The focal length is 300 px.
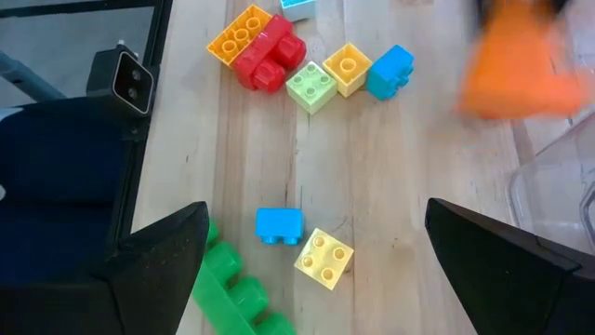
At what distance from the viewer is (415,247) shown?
0.740 feet

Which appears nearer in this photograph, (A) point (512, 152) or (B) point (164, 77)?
(A) point (512, 152)

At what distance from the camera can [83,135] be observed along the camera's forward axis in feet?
1.44

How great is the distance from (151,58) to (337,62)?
0.19 m

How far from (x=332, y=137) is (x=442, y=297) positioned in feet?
0.48

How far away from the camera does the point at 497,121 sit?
248 millimetres

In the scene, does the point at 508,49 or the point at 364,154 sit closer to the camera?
the point at 508,49

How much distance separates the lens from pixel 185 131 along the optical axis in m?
0.28

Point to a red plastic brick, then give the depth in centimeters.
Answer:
(270, 53), 26.5 centimeters

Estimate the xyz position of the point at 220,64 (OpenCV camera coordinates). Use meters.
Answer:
(-0.075, -0.100, 0.298)

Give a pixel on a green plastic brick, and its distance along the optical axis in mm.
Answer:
(232,297), 206 mm

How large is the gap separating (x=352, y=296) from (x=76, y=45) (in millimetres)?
1750

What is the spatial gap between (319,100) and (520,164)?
0.17 metres

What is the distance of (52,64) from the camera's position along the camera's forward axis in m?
1.40

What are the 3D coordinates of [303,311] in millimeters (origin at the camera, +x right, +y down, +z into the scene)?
(5, 106, 221)

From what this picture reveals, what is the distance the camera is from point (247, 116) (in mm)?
276

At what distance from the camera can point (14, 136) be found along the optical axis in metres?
0.45

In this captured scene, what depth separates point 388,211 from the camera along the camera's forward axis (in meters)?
0.24

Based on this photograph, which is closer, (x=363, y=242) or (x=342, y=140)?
(x=363, y=242)
